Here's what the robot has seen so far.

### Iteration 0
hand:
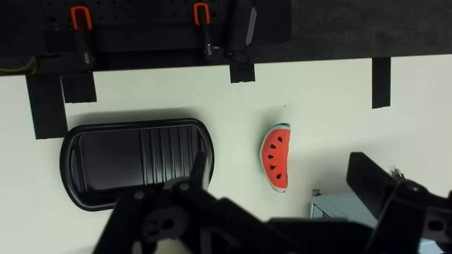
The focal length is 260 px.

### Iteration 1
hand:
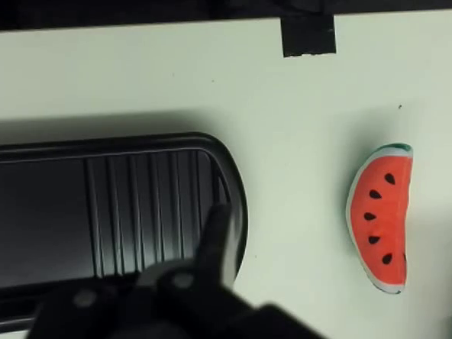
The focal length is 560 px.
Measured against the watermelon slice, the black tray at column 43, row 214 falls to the left in the image.
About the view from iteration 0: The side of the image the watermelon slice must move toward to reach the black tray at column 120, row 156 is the left.
